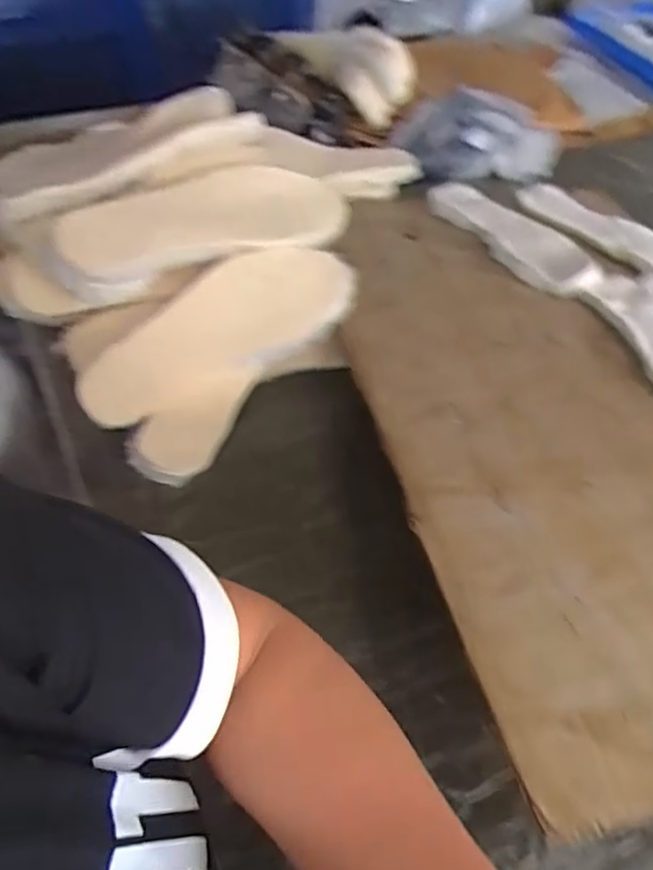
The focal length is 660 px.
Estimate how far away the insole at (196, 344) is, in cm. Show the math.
Edge pixels: (76, 393), (354, 272)
Physical size ≈ 29.6 cm
Size in the image = √((354 − 76)² + (393 − 272)²) = 303 px
Distance = focal length × physical size / size in the image = 660 × 29.6 / 303 = 64.5 cm
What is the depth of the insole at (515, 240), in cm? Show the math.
Edge pixels: (428, 192), (596, 284)
Physical size ≈ 25.0 cm
Size in the image = √((596 − 428)² + (284 − 192)²) = 192 px
Distance = focal length × physical size / size in the image = 660 × 25.0 / 192 = 85.9 cm
